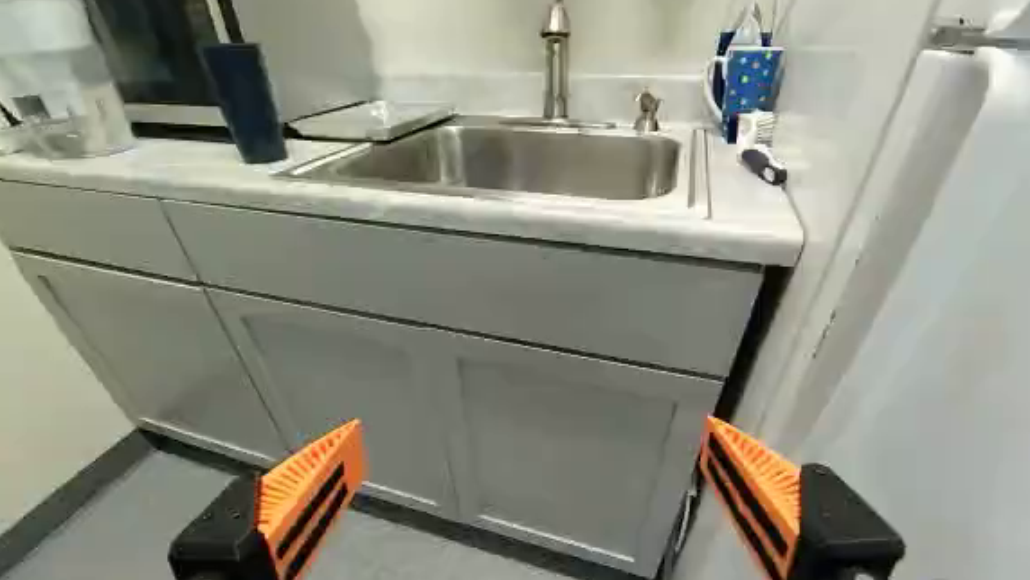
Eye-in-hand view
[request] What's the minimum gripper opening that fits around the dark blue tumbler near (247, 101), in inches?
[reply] 3.2 in.
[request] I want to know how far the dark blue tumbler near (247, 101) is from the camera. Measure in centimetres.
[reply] 64.8 cm.
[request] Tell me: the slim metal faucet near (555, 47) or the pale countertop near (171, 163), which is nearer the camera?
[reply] The pale countertop.
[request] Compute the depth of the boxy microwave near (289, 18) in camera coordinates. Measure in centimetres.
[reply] 79.9 cm.
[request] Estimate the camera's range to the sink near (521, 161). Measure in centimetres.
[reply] 94.7 cm.
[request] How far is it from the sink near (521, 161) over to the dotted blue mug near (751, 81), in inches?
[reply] 18.1 in.
